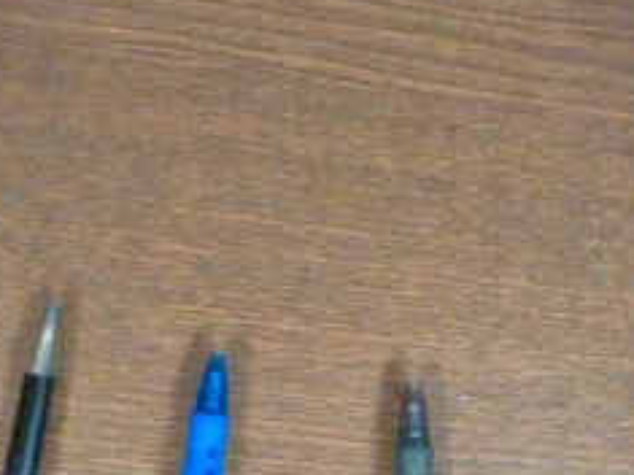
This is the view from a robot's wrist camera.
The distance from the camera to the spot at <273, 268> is 26cm.
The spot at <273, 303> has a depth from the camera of 26cm.
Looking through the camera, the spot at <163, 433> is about 25cm away.
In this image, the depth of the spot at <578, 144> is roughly 27cm.
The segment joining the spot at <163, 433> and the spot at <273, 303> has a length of 5cm.
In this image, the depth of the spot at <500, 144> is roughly 27cm.
